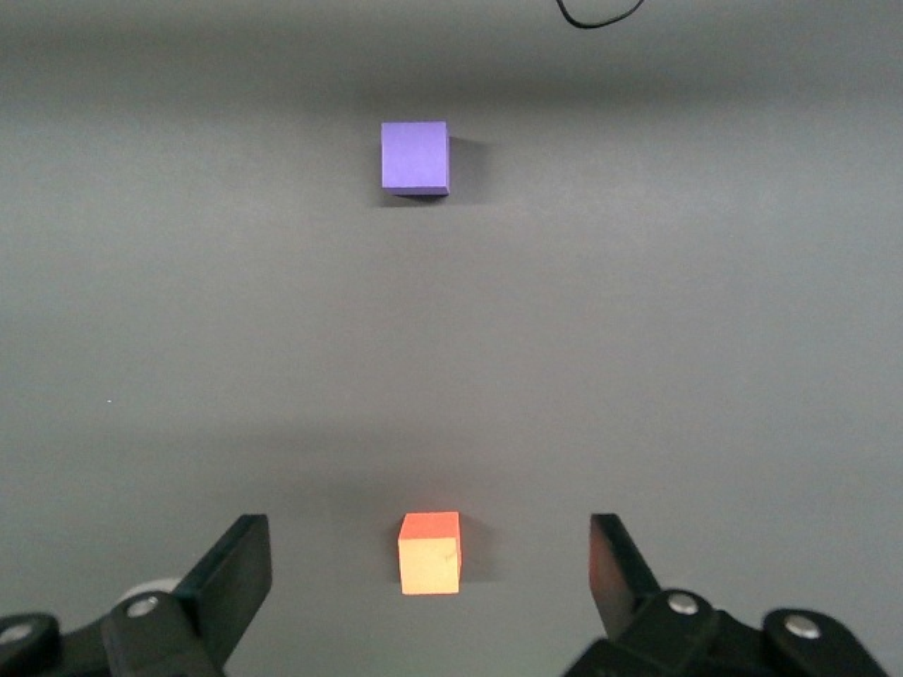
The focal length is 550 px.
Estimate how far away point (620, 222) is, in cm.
57.3
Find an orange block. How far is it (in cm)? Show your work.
Pixel: (431, 554)
Edge pixels: (429, 512), (429, 594)
Size in pixels = 594 − 512 = 82 px
Actual size ≈ 8.4 cm
Distance from the camera = focal length × actual size / size in pixels = 550 × 8.4 / 82 = 56.3 cm
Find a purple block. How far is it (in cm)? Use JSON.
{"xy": [416, 157], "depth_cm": 51.6}
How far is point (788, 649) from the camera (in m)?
0.091
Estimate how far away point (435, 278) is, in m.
0.590
